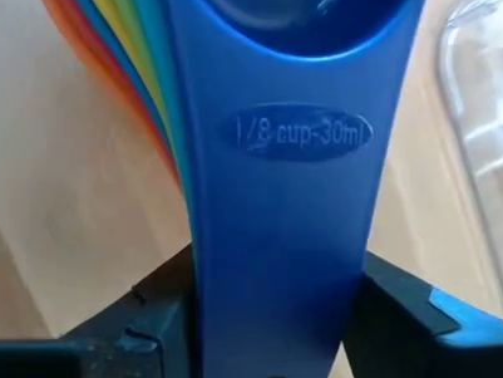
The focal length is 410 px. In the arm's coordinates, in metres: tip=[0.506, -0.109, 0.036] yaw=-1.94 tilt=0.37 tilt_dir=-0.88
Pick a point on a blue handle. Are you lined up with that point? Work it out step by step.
Blue handle: at (292, 87)
Where the gripper would land: (272, 254)
Error right in the image ≈ -0.010 m, after correcting for the viewing angle (in raw pixels, the point is right of the landing spot)
Error up in the image ≈ 0.035 m
Image right, in the arm's axes = (cos(yaw), sin(yaw)) = (cos(-1.94), sin(-1.94)) = (-0.361, -0.933)
Image up, in the arm's axes = (-sin(yaw), cos(yaw)) = (0.933, -0.361)
Move = error right × image right + error up × image up = -0.010 × (-0.361, -0.933) + 0.035 × (0.933, -0.361) = (0.036, -0.003) m
Goal = tip + move = (0.506, -0.109) + (0.036, -0.003) = (0.542, -0.112) m
Distance to move = √(0.036² + (-0.003)²) = 0.036 m
Lined up (within 0.02 m)? 0.036 ≥ 0.02, so no
